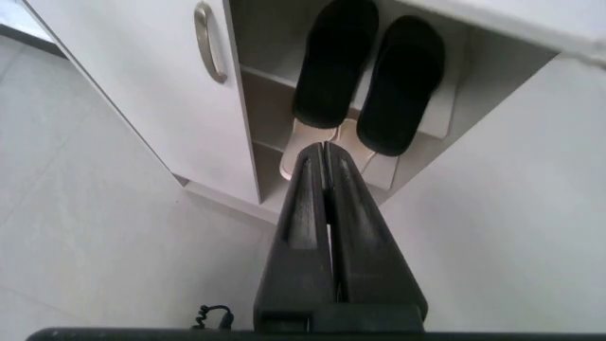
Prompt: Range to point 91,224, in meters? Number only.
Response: 0.993

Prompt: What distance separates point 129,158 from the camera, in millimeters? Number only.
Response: 1056

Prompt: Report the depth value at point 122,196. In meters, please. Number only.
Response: 1.007

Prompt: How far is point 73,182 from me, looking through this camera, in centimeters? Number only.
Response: 102.5

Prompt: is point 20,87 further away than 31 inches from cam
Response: Yes

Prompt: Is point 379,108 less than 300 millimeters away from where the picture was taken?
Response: No

